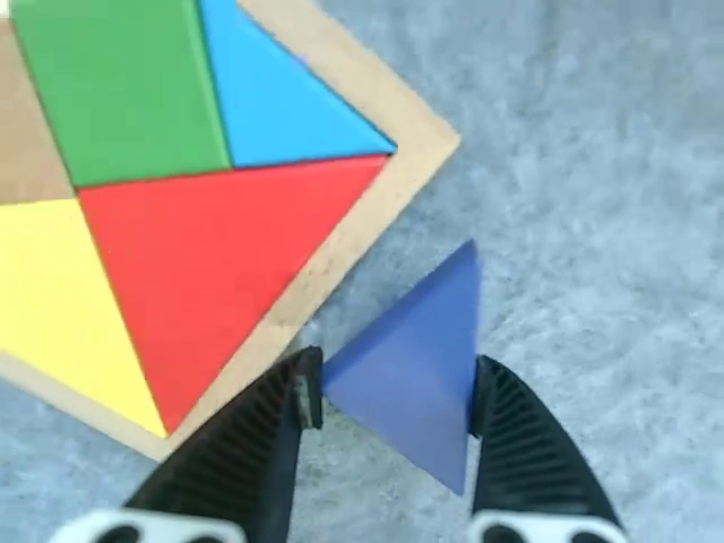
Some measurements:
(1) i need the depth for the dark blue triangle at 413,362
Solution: 4.5 inches.
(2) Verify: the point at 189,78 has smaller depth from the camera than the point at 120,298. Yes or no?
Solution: Yes.
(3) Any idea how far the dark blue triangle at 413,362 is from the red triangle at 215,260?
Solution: 2.1 inches.
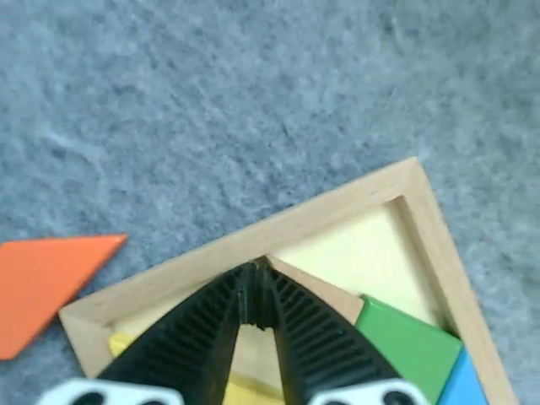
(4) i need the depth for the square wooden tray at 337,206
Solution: 4.8 inches.
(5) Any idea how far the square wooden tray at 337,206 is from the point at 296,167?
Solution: 0.8 inches.
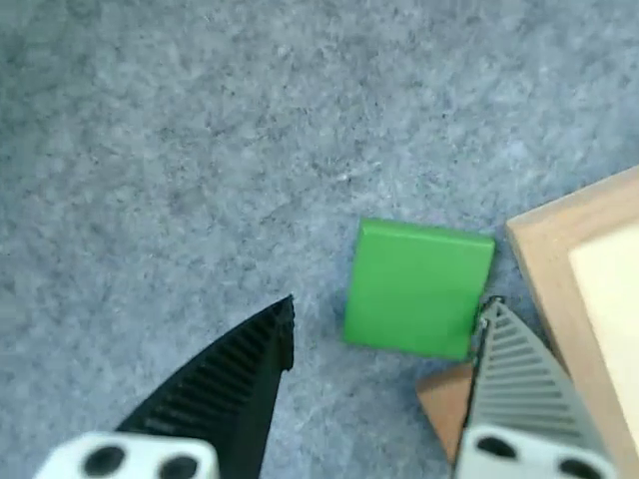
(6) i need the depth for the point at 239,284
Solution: 5.4 inches.
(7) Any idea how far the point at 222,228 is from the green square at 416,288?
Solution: 2.3 inches.
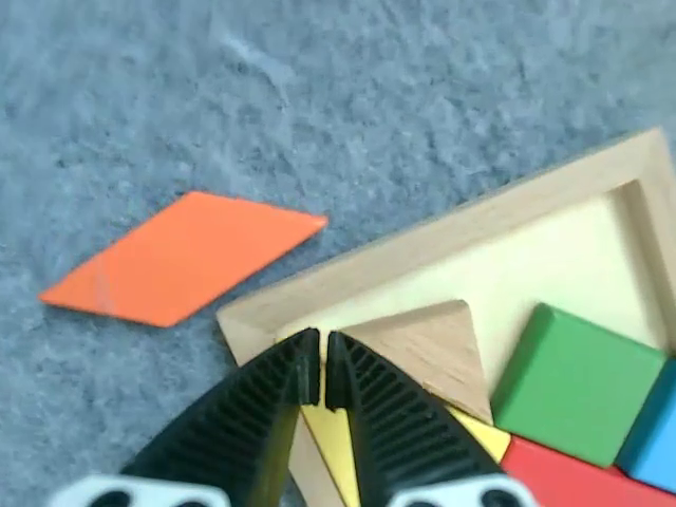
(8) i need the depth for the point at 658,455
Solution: 5.2 inches.
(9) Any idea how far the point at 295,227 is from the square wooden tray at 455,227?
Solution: 1.6 inches.
